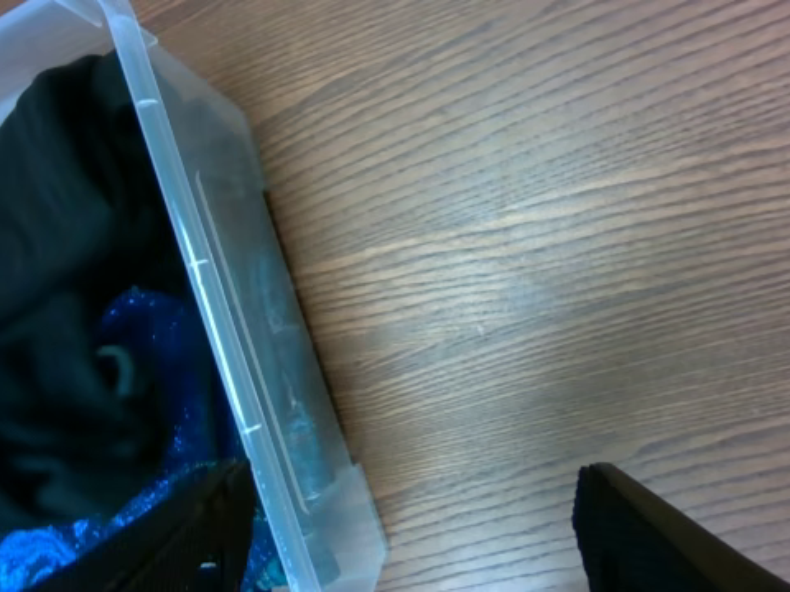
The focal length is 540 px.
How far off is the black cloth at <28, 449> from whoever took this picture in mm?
Maybe 257 millimeters.
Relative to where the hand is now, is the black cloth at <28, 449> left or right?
Going by the photo, left.
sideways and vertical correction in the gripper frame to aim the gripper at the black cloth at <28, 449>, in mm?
Go 187 millimeters to the left and 104 millimeters down.
